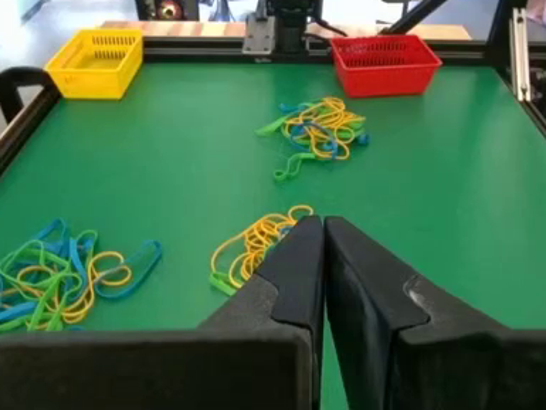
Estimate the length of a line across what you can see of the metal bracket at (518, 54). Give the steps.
True size ≈ 14.7 cm
Opposite edges: (515, 9), (522, 101)
Size in pixels = sqrt((522 - 515)^2 + (101 - 9)^2) = 92 px
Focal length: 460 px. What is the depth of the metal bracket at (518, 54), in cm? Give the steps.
Depth = focal length * true size / size in pixels = 460 * 14.7 / 92 = 73.5 cm
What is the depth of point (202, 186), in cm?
55.1
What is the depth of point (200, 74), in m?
0.764
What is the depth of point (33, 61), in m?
2.537
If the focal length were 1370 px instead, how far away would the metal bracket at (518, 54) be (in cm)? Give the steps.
Depth = focal length * true size / size in pixels = 1370 * 14.7 / 92 = 218.9 cm
